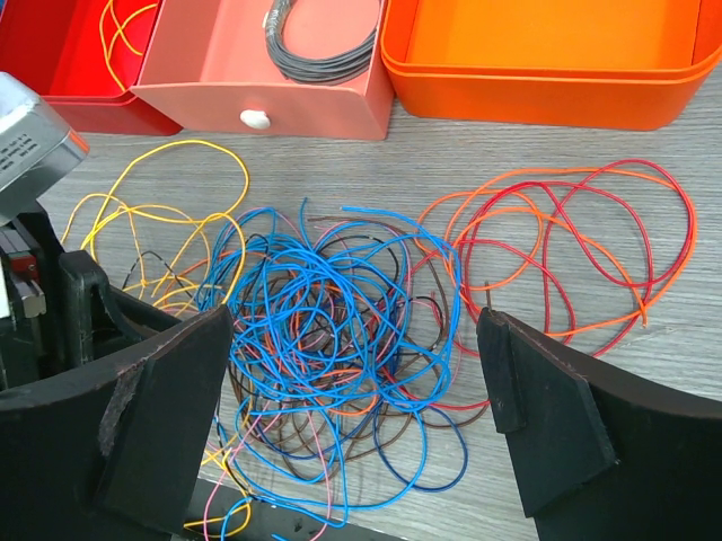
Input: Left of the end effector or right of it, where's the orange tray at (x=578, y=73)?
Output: For the orange tray at (x=578, y=73), it's right.
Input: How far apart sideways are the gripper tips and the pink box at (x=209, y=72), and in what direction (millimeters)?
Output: Just about 133mm left.
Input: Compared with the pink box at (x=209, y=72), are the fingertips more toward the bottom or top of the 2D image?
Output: The fingertips are nearer the bottom of the 2D image than the pink box at (x=209, y=72).
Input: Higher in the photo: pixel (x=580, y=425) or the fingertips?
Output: The fingertips are higher in the photo.
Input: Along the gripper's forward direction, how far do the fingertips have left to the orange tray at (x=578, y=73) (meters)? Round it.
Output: Roughly 0.15m.
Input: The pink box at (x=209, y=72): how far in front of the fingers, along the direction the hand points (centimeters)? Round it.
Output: 30cm in the pointing direction.
